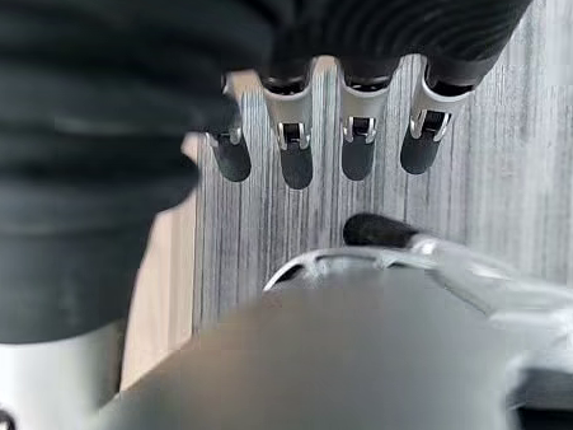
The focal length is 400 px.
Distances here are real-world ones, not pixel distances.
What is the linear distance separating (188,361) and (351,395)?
36 mm

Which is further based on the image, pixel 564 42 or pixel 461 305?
pixel 564 42

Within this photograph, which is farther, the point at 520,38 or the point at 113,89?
the point at 520,38

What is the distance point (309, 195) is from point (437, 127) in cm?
48.2

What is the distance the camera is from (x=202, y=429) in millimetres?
70

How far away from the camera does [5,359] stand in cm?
5.3

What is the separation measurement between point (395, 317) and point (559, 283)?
56.3 centimetres

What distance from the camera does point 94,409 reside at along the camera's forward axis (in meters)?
0.07

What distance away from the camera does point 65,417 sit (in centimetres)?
6.1

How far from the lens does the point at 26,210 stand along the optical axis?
0.149 feet

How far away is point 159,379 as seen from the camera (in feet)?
0.26

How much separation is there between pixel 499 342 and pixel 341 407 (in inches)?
1.54

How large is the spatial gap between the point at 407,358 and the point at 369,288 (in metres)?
0.03

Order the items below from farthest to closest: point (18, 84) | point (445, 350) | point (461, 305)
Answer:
point (461, 305)
point (445, 350)
point (18, 84)

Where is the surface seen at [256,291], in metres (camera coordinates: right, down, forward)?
(-0.051, 0.128, 0.652)

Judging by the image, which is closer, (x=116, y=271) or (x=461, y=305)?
(x=116, y=271)

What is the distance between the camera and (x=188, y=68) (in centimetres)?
5.3

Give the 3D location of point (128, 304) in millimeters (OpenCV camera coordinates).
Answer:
(-27, 15, 68)

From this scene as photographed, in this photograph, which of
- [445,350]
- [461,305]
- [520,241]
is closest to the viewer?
[445,350]

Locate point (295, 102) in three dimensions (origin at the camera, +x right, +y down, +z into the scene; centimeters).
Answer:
(0.3, -3.8, 14.2)

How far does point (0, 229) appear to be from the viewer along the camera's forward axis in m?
0.05

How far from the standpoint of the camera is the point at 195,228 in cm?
68.1

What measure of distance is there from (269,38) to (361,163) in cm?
13.8
